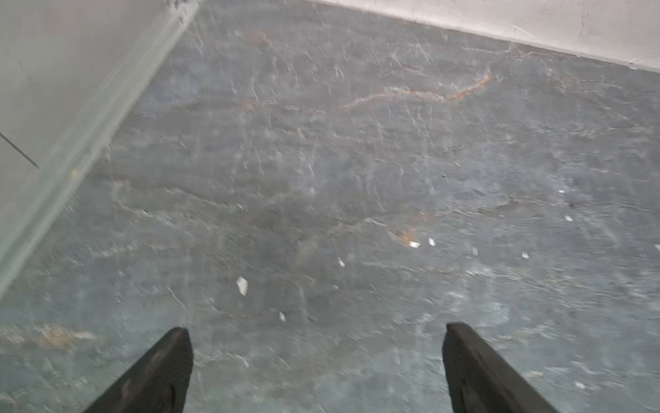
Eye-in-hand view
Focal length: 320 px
> Need the camera-distance difference: point (x=616, y=139) minus point (x=267, y=311). Use mm. A rough figure will do. Just the number.
99
> Tell me the distance between the camera and point (x=68, y=267). Use mm. A rough figure will do. Just the number.
212
> Depth to point (x=312, y=59), please. Use mm. A rough figure will do. Just the number.
320
> Find the depth of point (x=380, y=219). Use mm. A rough figure will do. Just the number.
251
> For point (x=559, y=407) and point (x=550, y=200), which is farther from the camera?
point (x=550, y=200)
